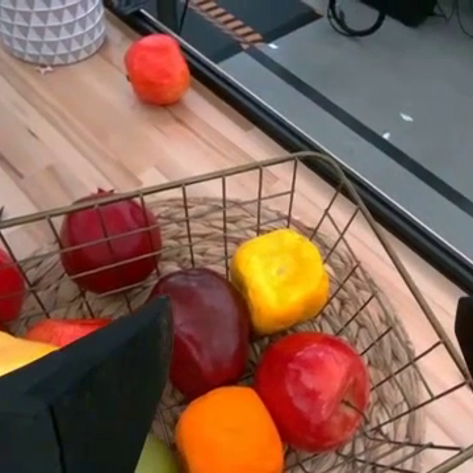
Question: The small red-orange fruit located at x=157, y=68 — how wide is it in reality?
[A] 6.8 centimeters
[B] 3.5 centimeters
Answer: A

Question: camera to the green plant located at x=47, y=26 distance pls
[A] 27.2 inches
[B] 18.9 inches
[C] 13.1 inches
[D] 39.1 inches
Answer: B

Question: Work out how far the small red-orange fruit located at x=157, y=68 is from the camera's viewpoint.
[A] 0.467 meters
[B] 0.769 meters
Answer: A

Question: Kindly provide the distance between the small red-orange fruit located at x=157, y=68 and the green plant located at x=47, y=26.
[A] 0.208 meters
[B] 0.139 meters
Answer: B

